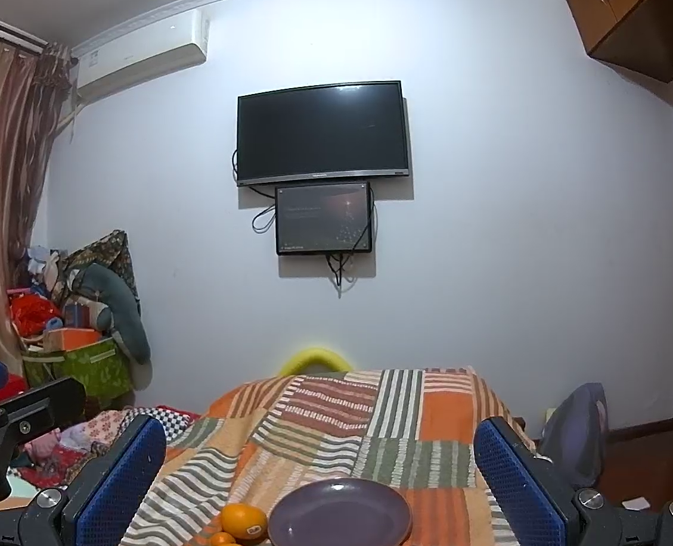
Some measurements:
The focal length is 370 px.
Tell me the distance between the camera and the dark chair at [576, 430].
about 1.17 metres
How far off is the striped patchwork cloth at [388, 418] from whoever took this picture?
about 0.71 metres
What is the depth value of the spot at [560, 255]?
about 1.43 metres
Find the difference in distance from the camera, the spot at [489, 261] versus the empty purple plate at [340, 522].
about 1.06 metres
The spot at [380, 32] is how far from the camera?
about 1.50 metres
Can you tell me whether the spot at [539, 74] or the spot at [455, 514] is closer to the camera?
the spot at [455, 514]
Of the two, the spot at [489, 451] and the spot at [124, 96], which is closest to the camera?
the spot at [489, 451]
